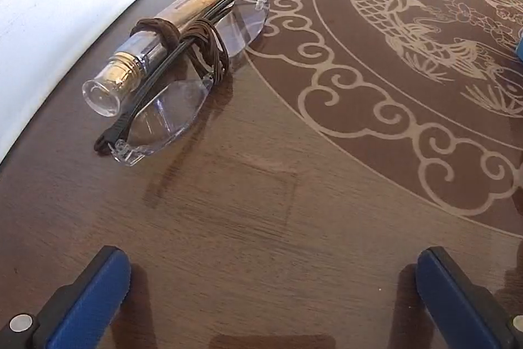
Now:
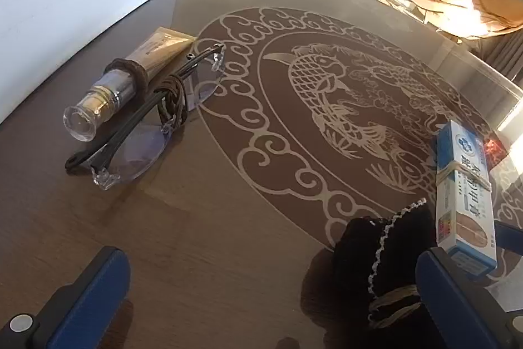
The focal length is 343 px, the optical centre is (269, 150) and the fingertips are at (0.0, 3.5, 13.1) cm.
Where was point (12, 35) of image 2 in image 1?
[18, 28]
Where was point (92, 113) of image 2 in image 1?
[112, 84]
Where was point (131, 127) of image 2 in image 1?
[151, 89]
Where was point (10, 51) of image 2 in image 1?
[22, 44]
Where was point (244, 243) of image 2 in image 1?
[313, 206]
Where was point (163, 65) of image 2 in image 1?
[200, 17]
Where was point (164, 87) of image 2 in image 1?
[189, 35]
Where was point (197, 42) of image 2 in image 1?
out of view
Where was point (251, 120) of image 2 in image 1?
[311, 55]
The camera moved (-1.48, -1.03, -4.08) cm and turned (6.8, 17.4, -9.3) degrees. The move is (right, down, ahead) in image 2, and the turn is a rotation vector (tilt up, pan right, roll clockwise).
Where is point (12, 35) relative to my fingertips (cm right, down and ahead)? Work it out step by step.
Match in image 1: (18, 28)
Lens distortion: large, but it has little effect on this depth
Without the rotation = (18, 28) rotated by (-6.8, -17.4, 9.3) degrees = (-143, -18)
Disparity in x = -143 - 12 = -155 px
Pixels from centre = -143 - 269 = -412 px
Depth = (focal length × move right - pixels from centre × move ahead) / disparity = (343 × (-1.48) - (-412) × (-4.08)) / (-155) = (-507.64 - 1680.96) / (-155) = -2188.6 / (-155) = 14.1 cm
Right of the camera ≈ -14.1 cm
Down from the camera ≈ -6.3 cm
From the fingertips = (right, down, depth) - fingertips = (-14.1, -6.3, 14.1) - (0.0, 3.5, 13.1) = (-14.1, -9.8, 1.0) cm
Is that point where the fingertips would close? no
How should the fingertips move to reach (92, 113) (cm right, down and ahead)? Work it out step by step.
Match in image 1: (112, 84)
Lens distortion: large, but it has little effect on this depth
Without the rotation = (112, 84) rotated by (-6.8, -17.4, 9.3) degrees = (-20, 78)
Disparity in x = -20 - 92 = -112 px
Pixels from centre = -20 - 269 = -289 px
Depth = (focal length × move right - pixels from centre × move ahead) / disparity = (343 × (-1.48) - (-289) × (-4.08)) / (-112) = (-507.64 - 1179.12) / (-112) = -1686.76 / (-112) = 15.1 cm
Right of the camera ≈ -8.7 cm
Down from the camera ≈ -1.8 cm
From the fingertips = (right, down, depth) - fingertips = (-8.7, -1.8, 15.1) - (0.0, 3.5, 13.1) = (-8.7, -5.3, 2.0) cm
Is that point where the fingertips would close? no
